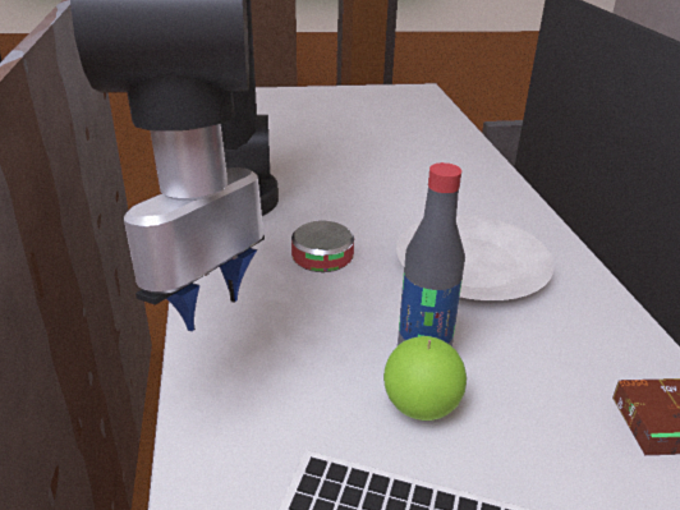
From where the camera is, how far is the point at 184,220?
1.554 feet

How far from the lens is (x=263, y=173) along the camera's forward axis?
91.8cm

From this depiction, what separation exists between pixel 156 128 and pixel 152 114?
10 mm

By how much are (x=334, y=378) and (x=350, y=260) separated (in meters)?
0.217

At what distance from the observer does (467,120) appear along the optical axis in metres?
1.317

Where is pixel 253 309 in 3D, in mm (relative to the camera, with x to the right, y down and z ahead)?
(-104, 66, 766)

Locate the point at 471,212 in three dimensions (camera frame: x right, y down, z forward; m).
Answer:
(0.206, -0.067, 0.981)

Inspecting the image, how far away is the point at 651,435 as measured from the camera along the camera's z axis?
0.579m

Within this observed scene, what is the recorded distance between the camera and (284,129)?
4.090 ft

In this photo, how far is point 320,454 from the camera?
0.572m

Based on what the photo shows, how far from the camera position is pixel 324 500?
530 mm

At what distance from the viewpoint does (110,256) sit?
1.340m

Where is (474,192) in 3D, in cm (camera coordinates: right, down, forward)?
(22.5, -10.5, 104.0)

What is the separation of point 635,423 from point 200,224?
454 mm

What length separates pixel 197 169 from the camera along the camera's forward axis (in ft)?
1.556
